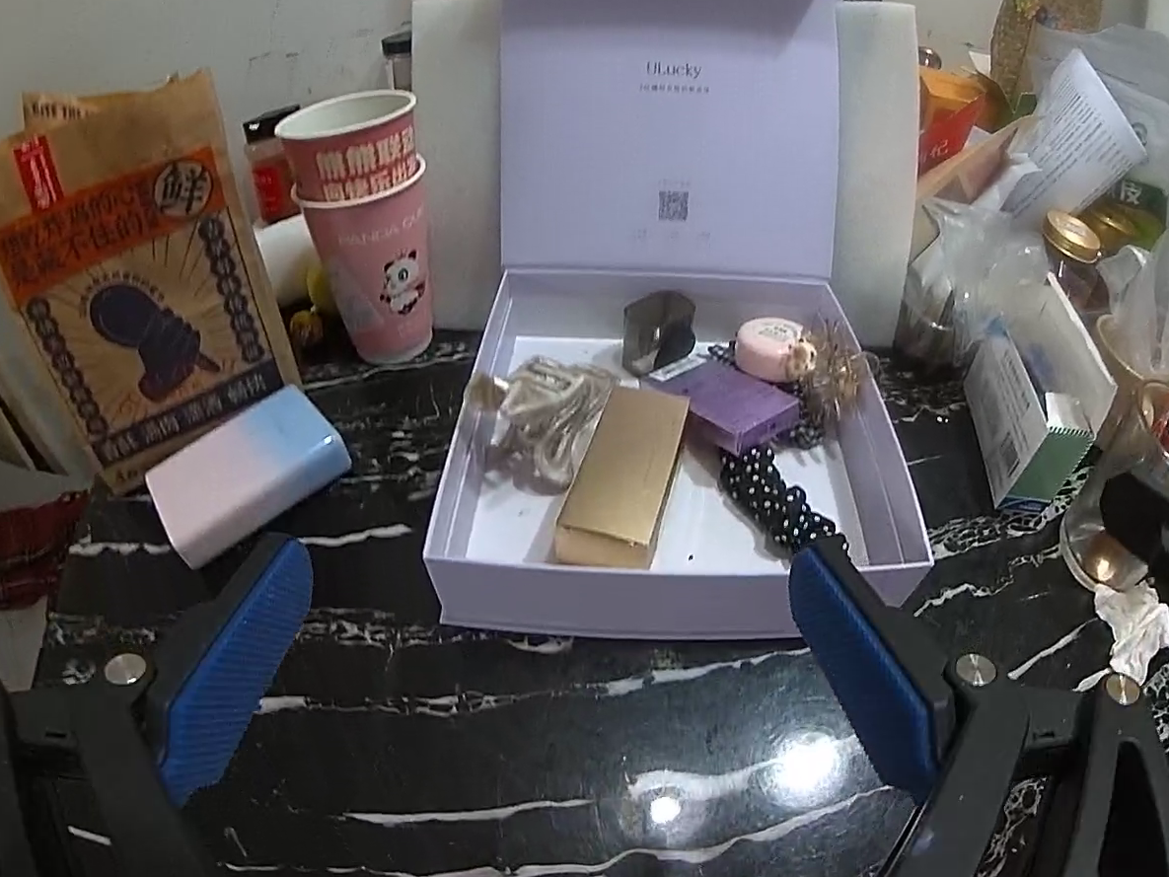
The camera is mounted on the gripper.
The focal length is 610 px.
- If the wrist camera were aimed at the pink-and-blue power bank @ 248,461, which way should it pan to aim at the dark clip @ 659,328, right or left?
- right
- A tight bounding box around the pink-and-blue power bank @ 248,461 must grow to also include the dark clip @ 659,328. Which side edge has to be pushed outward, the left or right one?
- right
